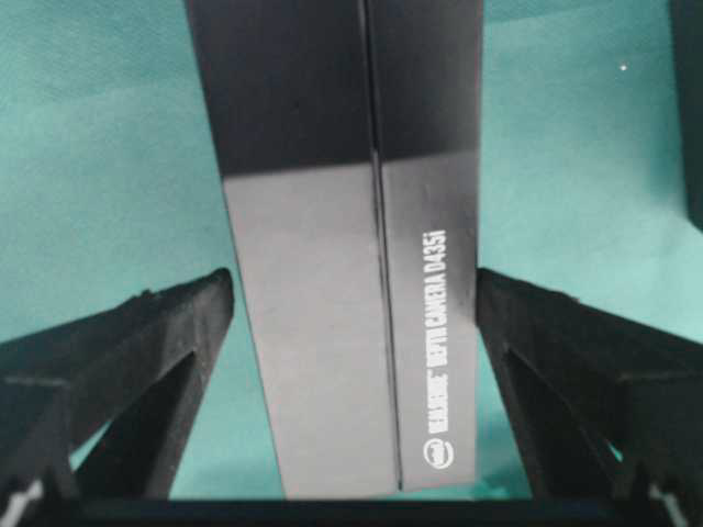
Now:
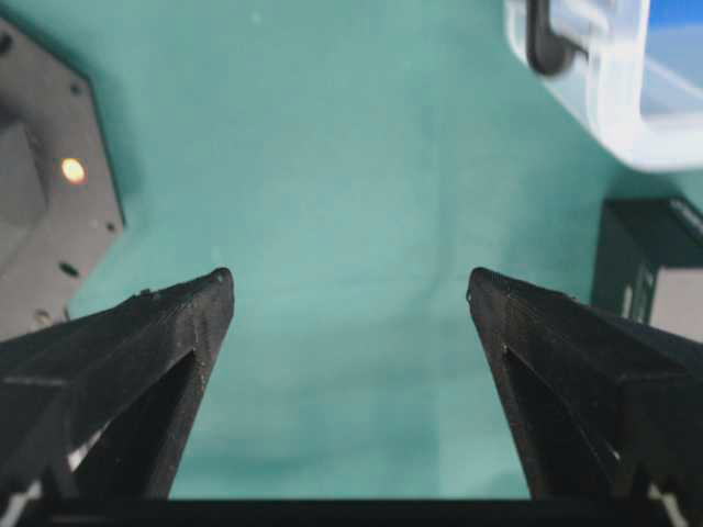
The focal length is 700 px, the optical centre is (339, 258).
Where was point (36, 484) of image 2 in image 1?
on the gripper
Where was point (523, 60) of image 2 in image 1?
out of view
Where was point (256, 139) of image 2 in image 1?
out of view
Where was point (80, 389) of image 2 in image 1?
on the gripper
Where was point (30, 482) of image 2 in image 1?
on the gripper
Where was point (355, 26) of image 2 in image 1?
out of view
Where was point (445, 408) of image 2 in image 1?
hidden
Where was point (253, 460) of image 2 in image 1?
out of view
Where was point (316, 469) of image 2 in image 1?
out of view
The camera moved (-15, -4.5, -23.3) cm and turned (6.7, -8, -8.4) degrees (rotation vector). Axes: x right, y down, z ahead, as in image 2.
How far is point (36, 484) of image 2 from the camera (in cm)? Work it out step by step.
Match in image 1: it moves with the camera, so can't triangulate
Depth by eye ≈ 9.0 cm
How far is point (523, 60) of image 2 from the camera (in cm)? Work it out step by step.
Match in image 1: out of view, so can't triangulate
Depth by eye ≈ 37.2 cm
